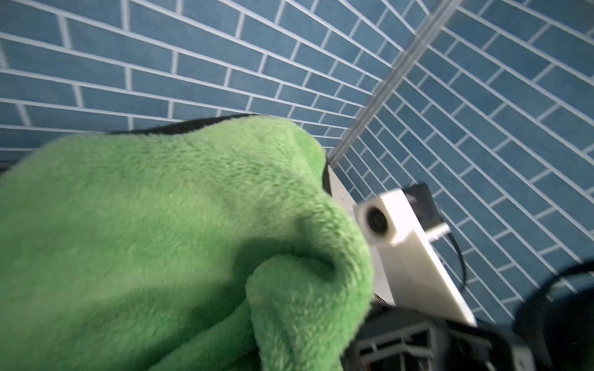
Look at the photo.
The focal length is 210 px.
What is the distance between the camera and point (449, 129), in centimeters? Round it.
55 cm

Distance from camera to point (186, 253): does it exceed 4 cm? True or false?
True

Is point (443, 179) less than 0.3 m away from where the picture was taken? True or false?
False

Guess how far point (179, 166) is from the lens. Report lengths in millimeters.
60 mm

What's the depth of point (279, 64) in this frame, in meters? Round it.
0.42 m

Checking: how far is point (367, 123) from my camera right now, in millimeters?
700 mm

